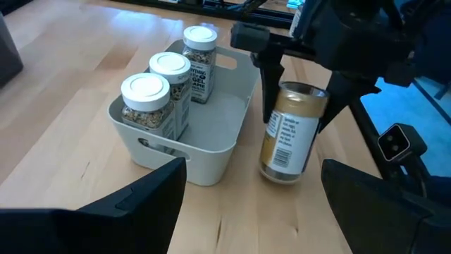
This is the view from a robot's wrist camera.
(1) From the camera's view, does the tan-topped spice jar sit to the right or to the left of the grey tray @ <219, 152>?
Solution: Right.
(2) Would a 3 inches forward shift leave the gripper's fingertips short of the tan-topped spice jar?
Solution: Yes.
